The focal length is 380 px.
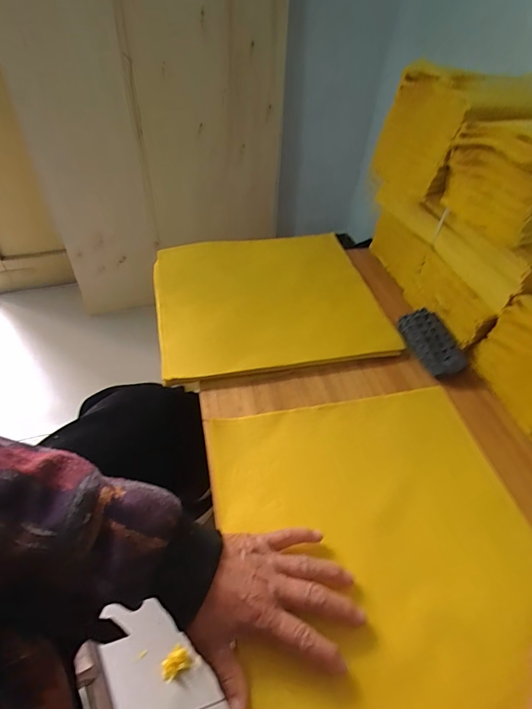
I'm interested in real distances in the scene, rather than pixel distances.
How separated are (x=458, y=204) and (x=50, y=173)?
2.977ft

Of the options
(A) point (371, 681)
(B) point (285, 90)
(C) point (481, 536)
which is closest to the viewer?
(A) point (371, 681)

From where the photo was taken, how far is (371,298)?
1.938 ft

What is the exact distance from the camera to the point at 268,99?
1.016 metres

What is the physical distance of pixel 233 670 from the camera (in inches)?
11.17

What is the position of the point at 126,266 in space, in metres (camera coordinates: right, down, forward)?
(-0.404, -0.255, 1.117)

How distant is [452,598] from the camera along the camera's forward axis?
1.115ft

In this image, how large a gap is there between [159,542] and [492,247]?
1.524 ft

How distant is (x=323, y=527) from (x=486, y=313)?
1.095 feet

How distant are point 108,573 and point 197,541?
0.068 metres

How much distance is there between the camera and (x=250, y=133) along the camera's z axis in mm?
1058

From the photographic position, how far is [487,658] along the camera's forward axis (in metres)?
0.308

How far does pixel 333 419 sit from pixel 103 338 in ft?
3.246

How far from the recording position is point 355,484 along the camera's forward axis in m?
0.404

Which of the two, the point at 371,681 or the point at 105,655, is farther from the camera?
the point at 105,655

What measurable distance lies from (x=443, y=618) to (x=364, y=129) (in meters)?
1.300

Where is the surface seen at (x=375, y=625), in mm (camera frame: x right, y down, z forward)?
(92, 226, 321)

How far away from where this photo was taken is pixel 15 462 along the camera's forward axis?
11.14 inches

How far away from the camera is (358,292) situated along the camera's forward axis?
0.600 m

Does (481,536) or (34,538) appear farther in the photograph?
(481,536)

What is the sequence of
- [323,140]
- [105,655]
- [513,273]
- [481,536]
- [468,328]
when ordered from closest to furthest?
1. [481,536]
2. [513,273]
3. [468,328]
4. [105,655]
5. [323,140]

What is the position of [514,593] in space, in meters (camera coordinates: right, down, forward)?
(0.220, 0.211, 0.341)

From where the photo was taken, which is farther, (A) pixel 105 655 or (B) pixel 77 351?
(B) pixel 77 351
